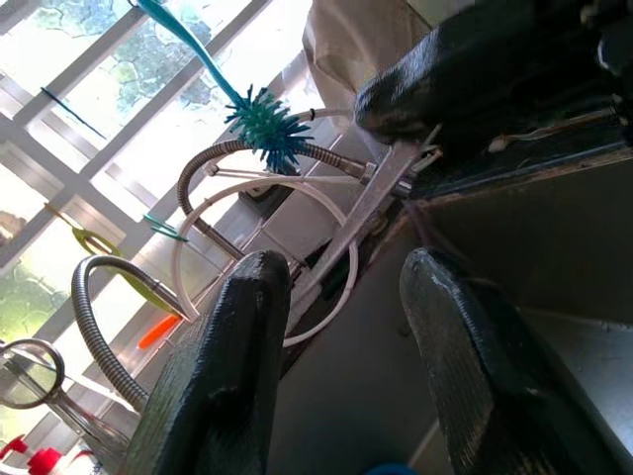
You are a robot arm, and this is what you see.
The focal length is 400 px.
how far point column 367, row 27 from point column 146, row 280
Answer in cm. Estimated: 40.1 cm.
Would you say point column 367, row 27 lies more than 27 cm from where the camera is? yes
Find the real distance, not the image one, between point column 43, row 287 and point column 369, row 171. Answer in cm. ~45.2 cm
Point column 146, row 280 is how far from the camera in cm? Somewhere near 48.5 cm.
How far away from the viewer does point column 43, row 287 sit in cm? That's 51.7 cm.
